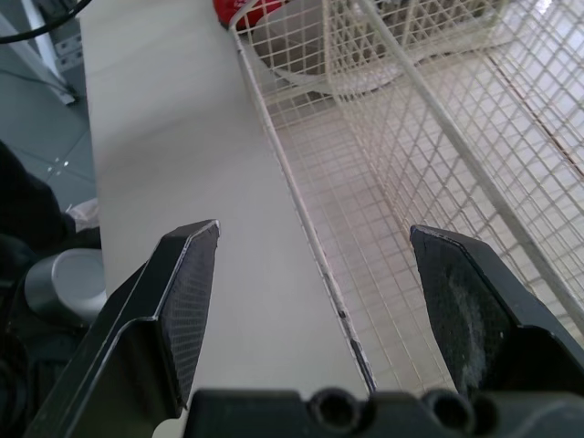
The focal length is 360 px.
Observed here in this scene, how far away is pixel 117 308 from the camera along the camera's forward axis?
6.1cm

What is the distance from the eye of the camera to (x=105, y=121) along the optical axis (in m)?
0.35

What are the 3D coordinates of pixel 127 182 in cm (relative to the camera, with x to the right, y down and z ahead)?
(-14.5, -3.2, 31.8)

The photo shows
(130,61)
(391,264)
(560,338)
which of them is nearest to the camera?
(560,338)

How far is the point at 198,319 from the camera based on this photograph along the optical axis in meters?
0.08

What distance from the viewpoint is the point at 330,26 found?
25.7 cm

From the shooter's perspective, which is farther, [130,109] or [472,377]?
[130,109]

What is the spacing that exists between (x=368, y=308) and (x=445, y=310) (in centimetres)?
17.5

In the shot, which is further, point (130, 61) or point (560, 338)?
point (130, 61)

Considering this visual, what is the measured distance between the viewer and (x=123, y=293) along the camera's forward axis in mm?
64

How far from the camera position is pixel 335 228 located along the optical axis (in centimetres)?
27.7

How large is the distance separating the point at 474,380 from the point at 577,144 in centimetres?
29.5

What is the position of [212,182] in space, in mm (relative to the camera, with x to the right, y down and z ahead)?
(-67, -31, 307)

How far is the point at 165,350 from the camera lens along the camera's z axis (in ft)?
0.20

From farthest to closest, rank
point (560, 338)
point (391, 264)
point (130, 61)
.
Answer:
point (130, 61), point (391, 264), point (560, 338)

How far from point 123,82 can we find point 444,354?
394 mm

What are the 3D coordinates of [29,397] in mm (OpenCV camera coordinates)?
(-235, 162, 319)

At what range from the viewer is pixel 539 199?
0.858 ft

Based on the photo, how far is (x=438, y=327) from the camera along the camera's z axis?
0.09m

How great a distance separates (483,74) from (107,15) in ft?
1.37

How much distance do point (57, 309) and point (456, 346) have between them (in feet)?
1.41

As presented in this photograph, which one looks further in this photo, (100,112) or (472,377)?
(100,112)
